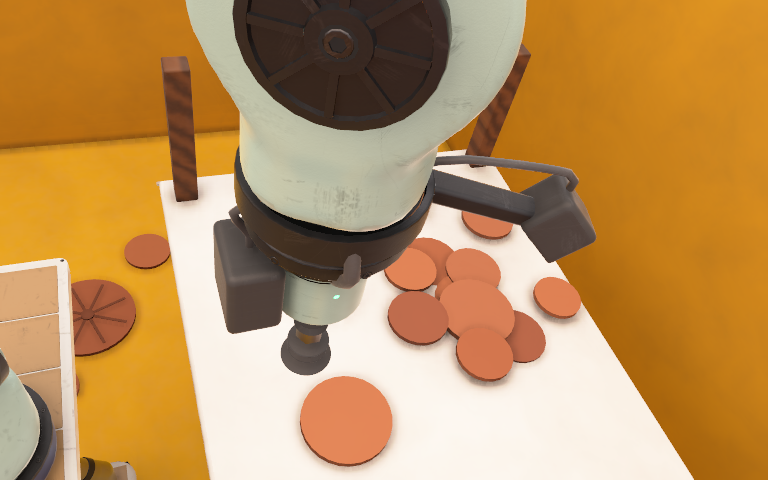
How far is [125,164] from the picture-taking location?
2407 millimetres

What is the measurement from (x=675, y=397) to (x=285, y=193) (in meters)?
1.858

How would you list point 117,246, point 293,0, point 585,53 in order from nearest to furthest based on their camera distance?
1. point 293,0
2. point 585,53
3. point 117,246

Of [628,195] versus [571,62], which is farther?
[571,62]

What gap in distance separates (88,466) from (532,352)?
3.386 feet

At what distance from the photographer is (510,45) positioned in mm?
138

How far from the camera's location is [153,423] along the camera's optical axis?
177.7cm

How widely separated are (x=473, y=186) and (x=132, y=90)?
93.97 inches

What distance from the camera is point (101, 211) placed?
2.238 metres

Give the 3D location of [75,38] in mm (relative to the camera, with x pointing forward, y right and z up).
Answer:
(2121, -1049, 685)

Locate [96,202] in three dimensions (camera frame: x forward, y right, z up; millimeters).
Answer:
(2260, -1042, 136)

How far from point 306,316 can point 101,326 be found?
6.214ft

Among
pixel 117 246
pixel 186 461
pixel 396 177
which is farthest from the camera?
pixel 117 246

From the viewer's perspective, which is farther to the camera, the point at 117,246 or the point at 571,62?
the point at 117,246

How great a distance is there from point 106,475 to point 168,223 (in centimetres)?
65.4

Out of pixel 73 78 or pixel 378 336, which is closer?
pixel 378 336

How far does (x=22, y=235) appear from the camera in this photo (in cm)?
211.1

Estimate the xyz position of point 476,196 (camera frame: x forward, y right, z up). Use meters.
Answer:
(0.229, 0.034, 0.016)

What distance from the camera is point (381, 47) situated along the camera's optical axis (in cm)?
13.5

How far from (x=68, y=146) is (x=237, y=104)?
2566 mm

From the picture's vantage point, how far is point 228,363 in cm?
108.5

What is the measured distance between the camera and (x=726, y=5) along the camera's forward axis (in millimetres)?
1444

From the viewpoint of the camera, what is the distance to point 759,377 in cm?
150.3
